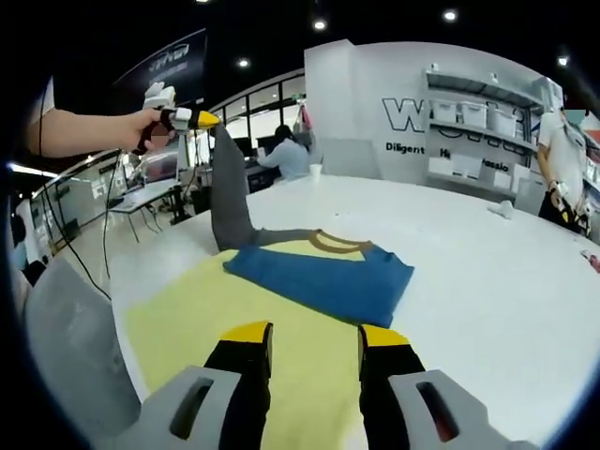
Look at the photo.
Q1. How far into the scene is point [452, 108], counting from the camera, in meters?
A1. 1.27 metres.

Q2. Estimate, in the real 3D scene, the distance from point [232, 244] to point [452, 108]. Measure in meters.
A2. 2.17 metres.

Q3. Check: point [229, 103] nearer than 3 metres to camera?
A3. No.

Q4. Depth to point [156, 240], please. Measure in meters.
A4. 0.48 metres.

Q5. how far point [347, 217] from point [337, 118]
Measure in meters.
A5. 2.36 metres.

